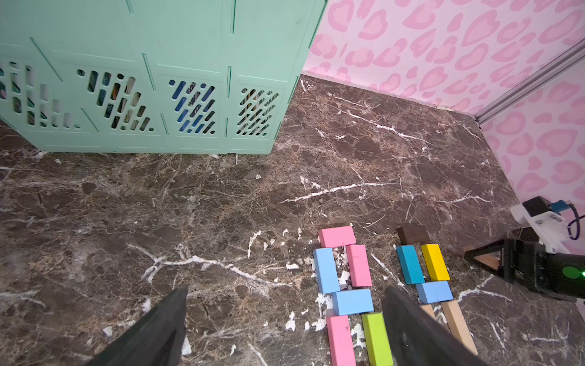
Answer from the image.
Query: Which sits in front relative to the camera, pixel [396, 69] or the green file box near [142, 63]?
Result: That's the green file box near [142, 63].
Query: Verify: pixel [186, 50] has smaller depth from the camera than pixel [138, 343]. Write 1 for yes and 0 for no.
Result: 0
Query: Pixel [114, 317] or pixel [350, 57], farther from camera?
Result: It would be pixel [350, 57].
Query: Give me the depth of pixel [291, 123].
Result: Somewhere near 438mm.
